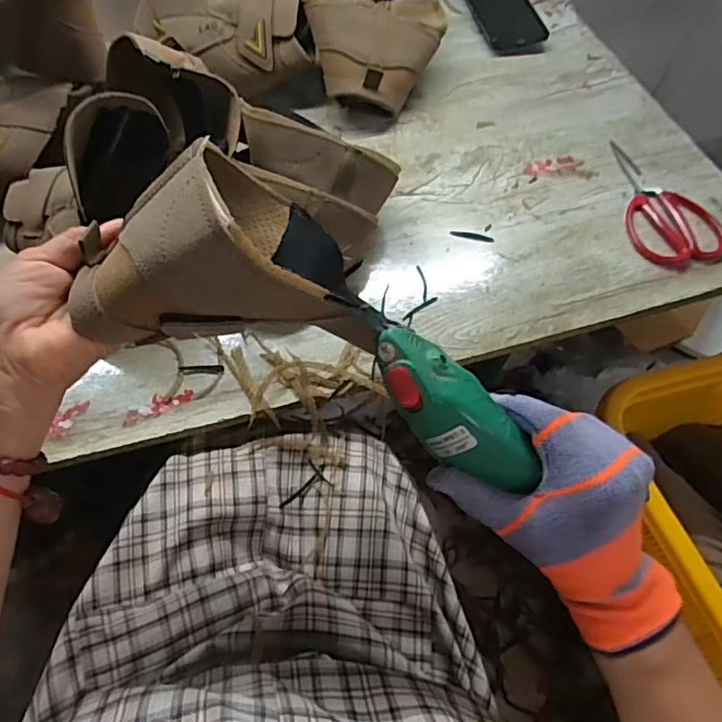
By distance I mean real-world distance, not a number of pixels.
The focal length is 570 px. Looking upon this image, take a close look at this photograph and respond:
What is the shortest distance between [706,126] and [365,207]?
1331mm

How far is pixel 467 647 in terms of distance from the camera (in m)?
0.46

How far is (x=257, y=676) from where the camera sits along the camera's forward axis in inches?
12.43

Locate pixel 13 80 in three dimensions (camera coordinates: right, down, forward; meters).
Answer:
(-0.373, -0.302, 0.570)

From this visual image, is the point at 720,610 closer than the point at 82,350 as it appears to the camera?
No

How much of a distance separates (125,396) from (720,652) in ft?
2.12

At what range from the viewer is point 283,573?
0.50 m

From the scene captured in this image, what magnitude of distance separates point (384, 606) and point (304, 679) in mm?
146

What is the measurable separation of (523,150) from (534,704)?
0.82 m

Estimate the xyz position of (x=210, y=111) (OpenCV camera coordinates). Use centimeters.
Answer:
(-13.8, -22.7, 50.3)

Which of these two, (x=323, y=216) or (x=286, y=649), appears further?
(x=323, y=216)

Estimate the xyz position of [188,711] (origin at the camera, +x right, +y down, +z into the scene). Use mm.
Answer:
(-82, 166, 258)

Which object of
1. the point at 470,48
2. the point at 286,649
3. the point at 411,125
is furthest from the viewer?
the point at 470,48

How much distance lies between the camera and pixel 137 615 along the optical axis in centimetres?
42.0

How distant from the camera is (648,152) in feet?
2.50

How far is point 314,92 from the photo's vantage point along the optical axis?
0.82m

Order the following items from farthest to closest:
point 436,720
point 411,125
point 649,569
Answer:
1. point 411,125
2. point 649,569
3. point 436,720

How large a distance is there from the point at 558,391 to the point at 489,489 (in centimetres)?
83.9

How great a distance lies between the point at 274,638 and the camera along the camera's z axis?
411mm

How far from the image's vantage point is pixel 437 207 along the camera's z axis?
0.68 metres

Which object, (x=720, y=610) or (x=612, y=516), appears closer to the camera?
(x=612, y=516)

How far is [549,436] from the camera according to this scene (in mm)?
320

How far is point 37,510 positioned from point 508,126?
0.72m
